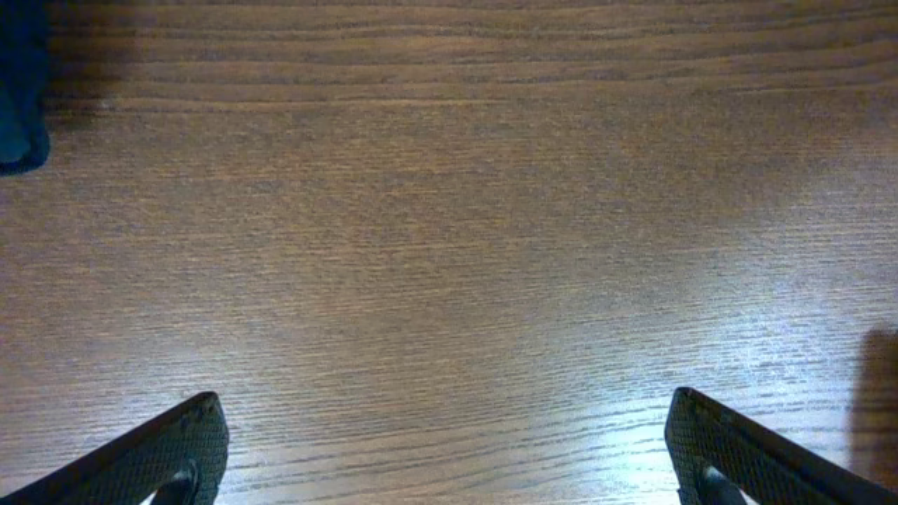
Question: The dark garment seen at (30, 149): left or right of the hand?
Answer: The dark garment seen at (30, 149)? left.

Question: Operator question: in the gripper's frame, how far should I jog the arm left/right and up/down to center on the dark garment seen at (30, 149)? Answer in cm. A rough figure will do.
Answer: It's 13 centimetres to the left and 4 centimetres up in the gripper's frame.

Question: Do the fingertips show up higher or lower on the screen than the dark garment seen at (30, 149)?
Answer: The fingertips are lower in the 2D image.

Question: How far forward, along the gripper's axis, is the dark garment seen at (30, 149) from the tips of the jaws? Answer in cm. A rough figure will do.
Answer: 7 centimetres more.

